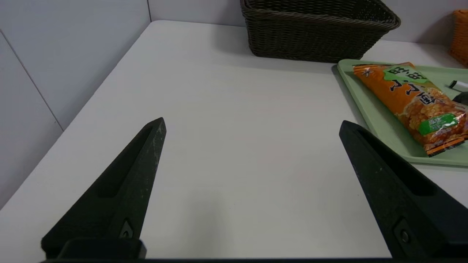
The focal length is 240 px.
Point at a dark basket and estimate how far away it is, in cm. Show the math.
Position in the image: (316, 30)
Opposite edges: (248, 31), (388, 31)
Apparent span = 388 - 248 = 140 px
True span ≈ 25.2 cm
Distance = focal length * true span / apparent span = 240 * 25.2 / 140 = 43.2 cm
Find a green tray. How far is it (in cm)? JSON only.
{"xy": [387, 129], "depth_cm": 35.3}
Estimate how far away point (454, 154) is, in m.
0.325
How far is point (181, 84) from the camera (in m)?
0.404
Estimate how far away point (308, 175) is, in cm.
28.4
